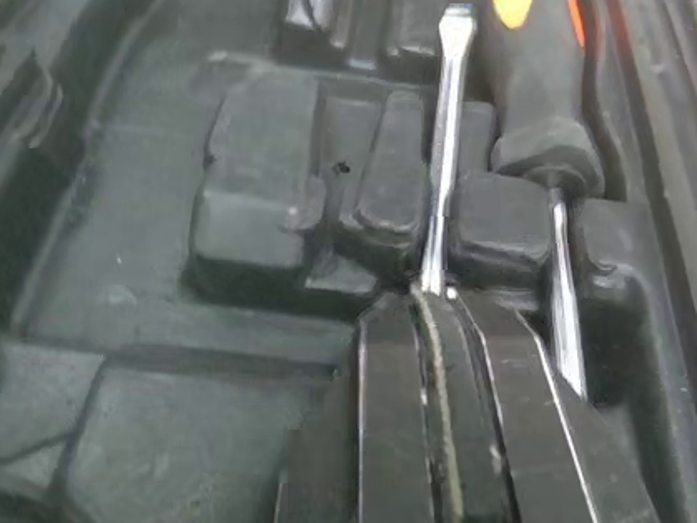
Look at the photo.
Estimate the distance between the camera and the screwdriver at (534, 60). Measure in cm. A rough figure will do.
The depth is 15 centimeters.

Estimate the distance between the camera and the flat-tipped steel shaft at (446, 127). Measure in cm. A rough figure will do.
The depth is 14 centimeters.

Estimate the distance between the camera and the surface at (360, 219). Measure in cm. A rough figure will do.
The depth is 12 centimeters.

